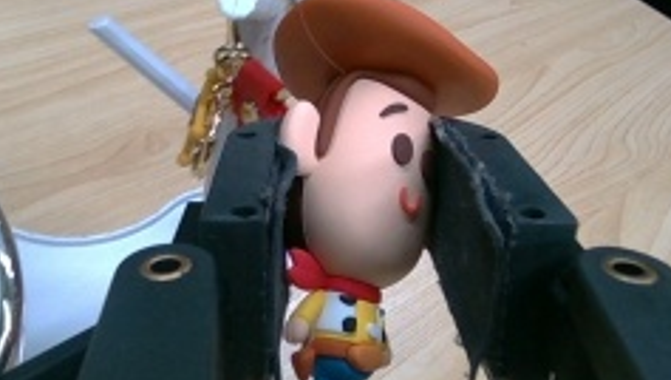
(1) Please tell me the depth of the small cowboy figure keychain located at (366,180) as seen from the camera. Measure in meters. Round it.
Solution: ~0.09 meters
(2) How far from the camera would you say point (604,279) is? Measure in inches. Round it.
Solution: ~3 inches
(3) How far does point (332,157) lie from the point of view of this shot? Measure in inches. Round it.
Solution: ~4 inches
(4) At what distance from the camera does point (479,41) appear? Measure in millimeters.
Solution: ~418 millimeters
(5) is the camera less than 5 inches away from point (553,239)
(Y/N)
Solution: Y
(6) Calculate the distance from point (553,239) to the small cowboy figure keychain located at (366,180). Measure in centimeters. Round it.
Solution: ~3 centimeters
